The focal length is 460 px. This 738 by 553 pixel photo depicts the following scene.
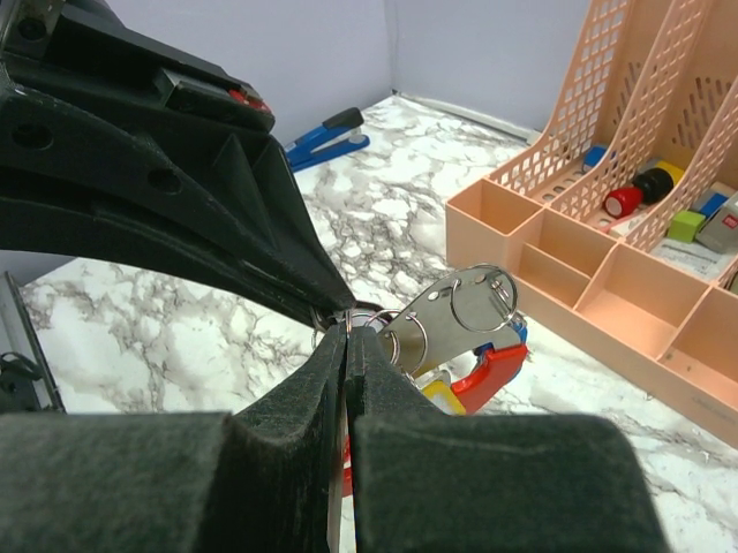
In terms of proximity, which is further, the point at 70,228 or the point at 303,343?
the point at 303,343

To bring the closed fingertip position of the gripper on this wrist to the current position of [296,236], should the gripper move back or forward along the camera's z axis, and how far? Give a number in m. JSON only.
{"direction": "forward", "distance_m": 0.031}

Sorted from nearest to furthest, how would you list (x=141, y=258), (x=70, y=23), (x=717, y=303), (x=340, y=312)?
(x=70, y=23) < (x=141, y=258) < (x=340, y=312) < (x=717, y=303)

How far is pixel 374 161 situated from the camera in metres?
0.72

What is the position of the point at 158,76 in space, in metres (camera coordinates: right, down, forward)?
(-0.070, -0.066, 0.148)

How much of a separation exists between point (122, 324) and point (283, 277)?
18.45 inches

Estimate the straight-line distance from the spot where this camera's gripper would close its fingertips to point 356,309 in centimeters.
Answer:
3.2

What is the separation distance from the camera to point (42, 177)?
12.5 centimetres

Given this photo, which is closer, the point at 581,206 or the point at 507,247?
the point at 507,247

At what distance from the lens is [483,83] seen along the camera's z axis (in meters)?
0.76

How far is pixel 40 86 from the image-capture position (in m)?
0.11

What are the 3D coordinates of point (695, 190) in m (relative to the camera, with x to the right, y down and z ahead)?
(0.366, -0.099, 0.506)

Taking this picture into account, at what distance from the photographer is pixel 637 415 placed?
1.280 ft

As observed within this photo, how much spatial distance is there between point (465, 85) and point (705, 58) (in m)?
0.37

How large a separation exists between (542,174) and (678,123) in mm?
171

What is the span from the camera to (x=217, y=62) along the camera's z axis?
2.235ft

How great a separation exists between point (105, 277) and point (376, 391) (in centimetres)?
63.1

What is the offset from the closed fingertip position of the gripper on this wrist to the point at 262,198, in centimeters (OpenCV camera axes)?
(-3.3, -4.8, 1.8)

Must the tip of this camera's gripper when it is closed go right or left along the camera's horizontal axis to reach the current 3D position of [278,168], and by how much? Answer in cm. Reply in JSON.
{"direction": "left", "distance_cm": 3.1}

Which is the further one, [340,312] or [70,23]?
[340,312]

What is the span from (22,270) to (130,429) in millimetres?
779

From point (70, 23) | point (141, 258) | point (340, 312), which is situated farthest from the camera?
point (340, 312)

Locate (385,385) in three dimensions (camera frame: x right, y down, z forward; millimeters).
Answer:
(3, 22, 92)

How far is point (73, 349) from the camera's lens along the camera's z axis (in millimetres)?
523

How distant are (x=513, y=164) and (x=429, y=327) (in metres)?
0.42

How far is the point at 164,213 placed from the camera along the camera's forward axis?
140 millimetres

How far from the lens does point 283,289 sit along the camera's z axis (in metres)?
0.17
